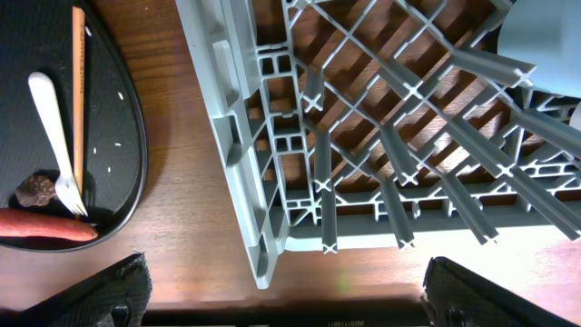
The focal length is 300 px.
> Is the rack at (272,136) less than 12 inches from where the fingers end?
yes
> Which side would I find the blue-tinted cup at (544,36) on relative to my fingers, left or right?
right
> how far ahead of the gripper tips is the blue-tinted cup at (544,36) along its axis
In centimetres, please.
10.7 centimetres
